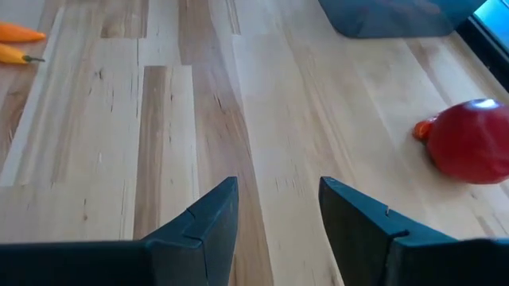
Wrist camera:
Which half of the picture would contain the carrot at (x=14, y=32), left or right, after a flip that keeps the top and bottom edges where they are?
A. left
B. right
B
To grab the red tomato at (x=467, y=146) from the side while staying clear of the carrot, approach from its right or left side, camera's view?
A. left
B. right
B
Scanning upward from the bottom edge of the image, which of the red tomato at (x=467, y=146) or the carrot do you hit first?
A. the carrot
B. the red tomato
B
